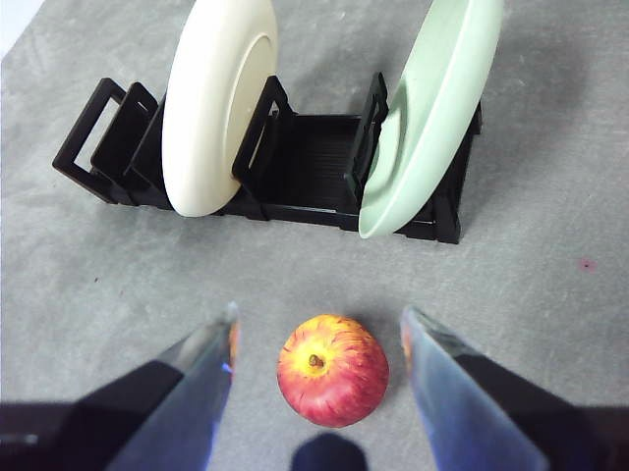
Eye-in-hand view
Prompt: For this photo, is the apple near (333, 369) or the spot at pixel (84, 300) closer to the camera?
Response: The apple near (333, 369)

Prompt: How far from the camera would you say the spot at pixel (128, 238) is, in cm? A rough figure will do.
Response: 48 cm

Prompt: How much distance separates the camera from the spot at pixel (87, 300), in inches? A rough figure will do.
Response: 18 in

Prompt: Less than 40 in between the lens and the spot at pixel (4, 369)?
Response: Yes

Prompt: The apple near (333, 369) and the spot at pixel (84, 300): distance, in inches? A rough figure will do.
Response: 13 in

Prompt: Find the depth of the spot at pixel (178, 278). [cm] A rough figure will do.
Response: 43 cm

